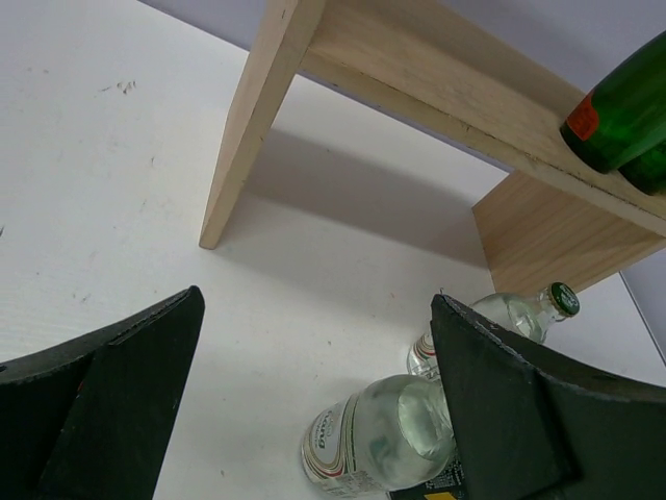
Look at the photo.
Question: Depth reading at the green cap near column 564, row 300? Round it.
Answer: 12 inches

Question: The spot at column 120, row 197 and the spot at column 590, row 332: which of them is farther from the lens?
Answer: the spot at column 590, row 332

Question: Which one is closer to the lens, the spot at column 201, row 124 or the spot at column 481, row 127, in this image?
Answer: the spot at column 481, row 127

